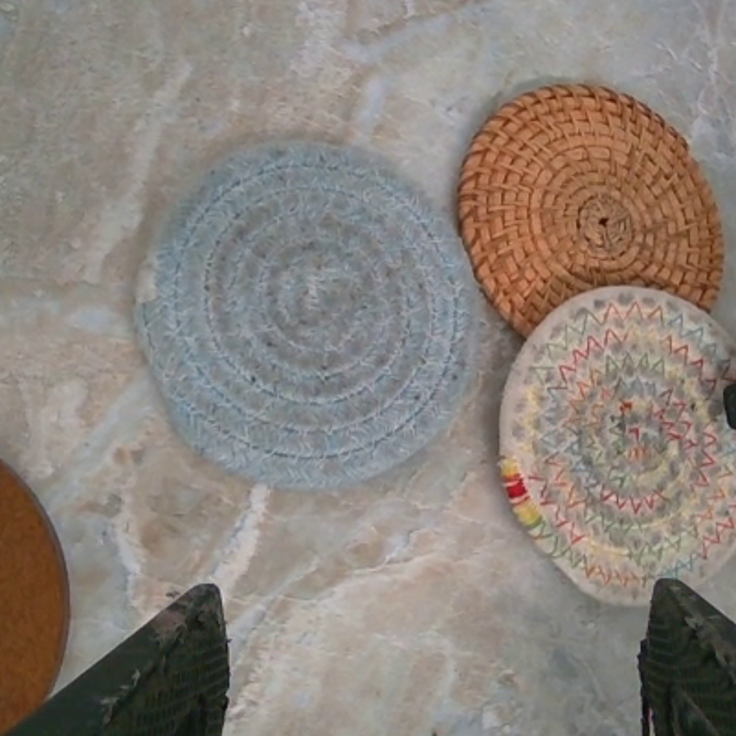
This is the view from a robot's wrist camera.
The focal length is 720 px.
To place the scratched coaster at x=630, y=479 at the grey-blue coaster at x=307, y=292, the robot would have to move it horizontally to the left in the image.
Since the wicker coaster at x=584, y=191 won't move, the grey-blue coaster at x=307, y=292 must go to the right in the image to meet it.
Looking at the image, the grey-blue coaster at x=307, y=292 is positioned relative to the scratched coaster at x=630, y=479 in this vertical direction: up.
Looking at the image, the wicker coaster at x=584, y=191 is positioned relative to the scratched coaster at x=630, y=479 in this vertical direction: up.
